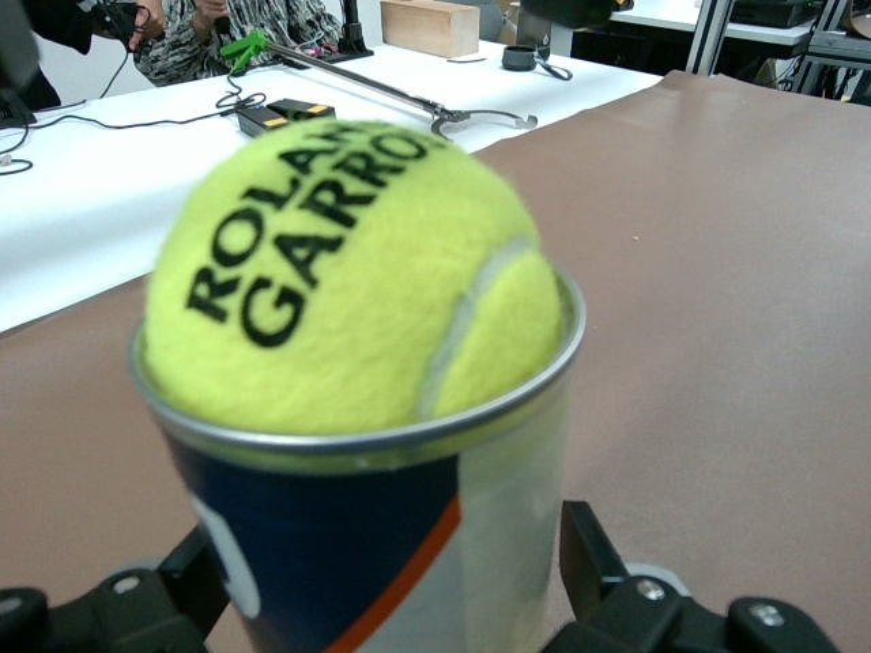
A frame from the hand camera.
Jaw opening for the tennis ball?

approx. 0.072 m

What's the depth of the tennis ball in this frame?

approx. 0.082 m

